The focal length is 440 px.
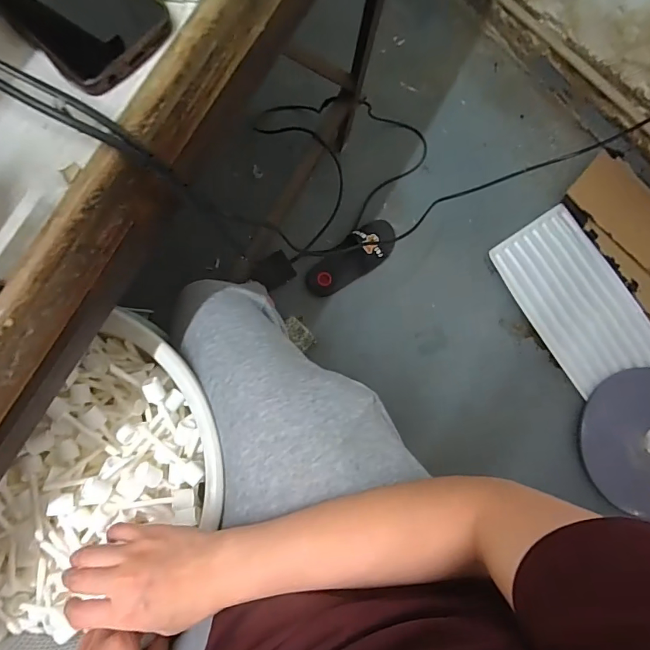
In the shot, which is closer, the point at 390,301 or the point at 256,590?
the point at 256,590

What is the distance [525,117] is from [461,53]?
23.9cm

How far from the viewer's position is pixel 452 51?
1.164 metres

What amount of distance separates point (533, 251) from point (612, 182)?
0.311m

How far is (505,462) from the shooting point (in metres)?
0.967

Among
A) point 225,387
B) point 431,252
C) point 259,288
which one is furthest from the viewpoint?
point 431,252

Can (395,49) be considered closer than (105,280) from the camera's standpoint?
No

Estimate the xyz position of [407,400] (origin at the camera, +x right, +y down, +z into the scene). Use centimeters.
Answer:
(18.6, 17.0, 99.4)

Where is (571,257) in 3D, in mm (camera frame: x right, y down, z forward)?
(614, -168, 1101)

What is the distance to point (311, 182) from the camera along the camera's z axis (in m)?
0.947

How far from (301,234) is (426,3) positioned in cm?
72.6

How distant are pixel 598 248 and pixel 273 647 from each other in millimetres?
1141

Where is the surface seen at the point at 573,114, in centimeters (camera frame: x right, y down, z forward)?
(64.4, -54.7, 114.9)

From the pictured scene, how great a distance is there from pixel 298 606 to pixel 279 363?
0.666 feet

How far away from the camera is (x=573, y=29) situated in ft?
3.299

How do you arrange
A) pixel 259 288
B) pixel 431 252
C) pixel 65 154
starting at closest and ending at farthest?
pixel 65 154, pixel 259 288, pixel 431 252

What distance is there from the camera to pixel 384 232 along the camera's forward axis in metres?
1.025

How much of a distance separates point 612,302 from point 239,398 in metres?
1.045

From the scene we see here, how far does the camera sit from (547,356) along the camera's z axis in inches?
41.28

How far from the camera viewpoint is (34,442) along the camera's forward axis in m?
0.432

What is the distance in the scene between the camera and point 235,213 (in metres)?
1.083

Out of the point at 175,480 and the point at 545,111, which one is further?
the point at 545,111

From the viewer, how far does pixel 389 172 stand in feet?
3.503
